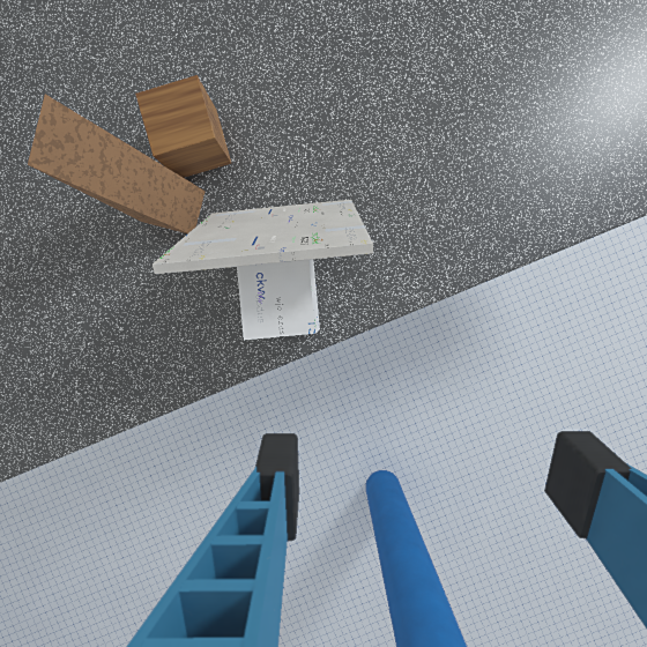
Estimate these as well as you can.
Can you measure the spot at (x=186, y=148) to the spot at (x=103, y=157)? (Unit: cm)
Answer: 6.9
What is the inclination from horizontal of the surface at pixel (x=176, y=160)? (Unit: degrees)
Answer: 90
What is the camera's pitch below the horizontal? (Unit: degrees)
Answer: 88
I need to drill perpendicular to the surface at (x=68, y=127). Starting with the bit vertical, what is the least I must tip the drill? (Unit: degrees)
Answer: 69
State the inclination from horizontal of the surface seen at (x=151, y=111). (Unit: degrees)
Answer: 0
